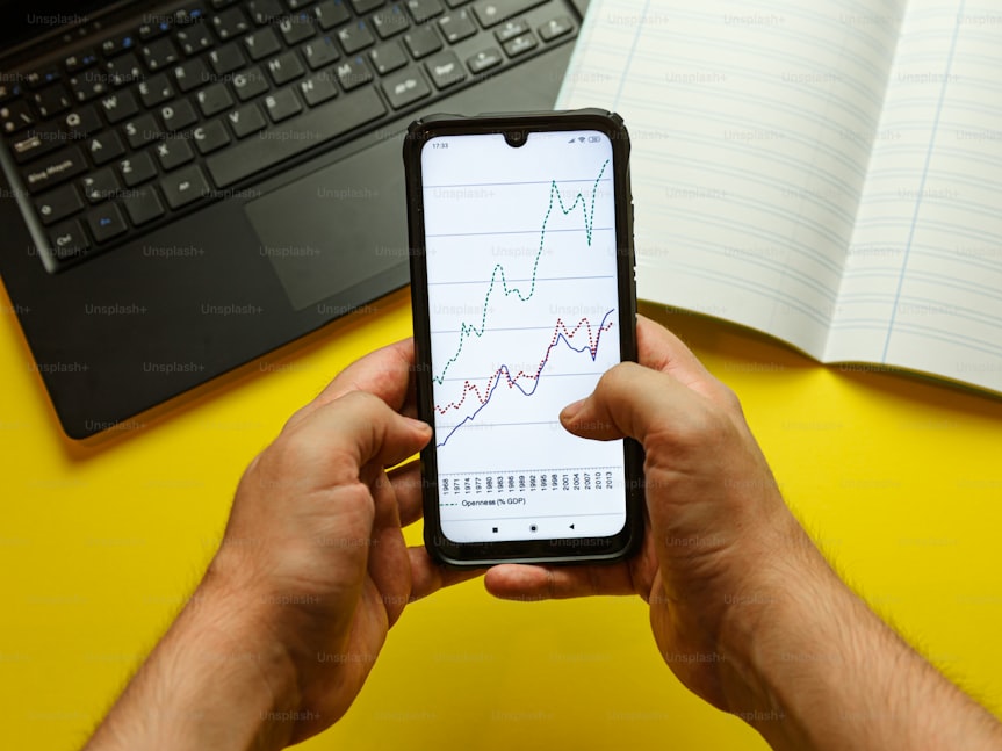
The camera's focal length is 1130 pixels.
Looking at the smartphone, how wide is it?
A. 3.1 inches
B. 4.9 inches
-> A.
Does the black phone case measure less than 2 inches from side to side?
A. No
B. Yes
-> A.
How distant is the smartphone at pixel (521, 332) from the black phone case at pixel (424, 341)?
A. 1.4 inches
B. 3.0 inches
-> A.
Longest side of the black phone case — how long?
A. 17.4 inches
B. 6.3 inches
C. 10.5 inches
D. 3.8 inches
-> B.
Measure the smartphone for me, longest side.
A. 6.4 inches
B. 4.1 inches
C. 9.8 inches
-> A.
